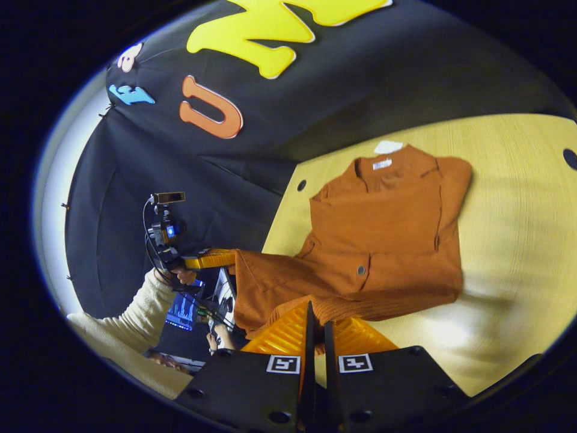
estimated depth of the point at [438, 130]: 12.3 inches
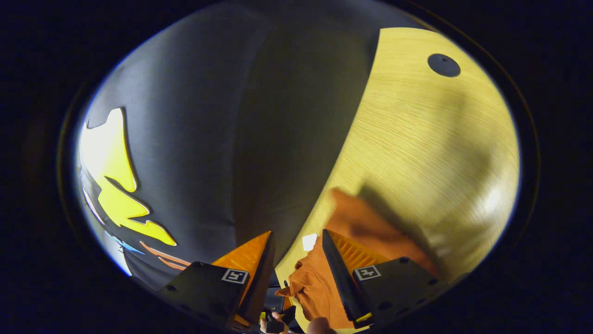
estimated depth of the point at [238, 197]: 9.3 inches
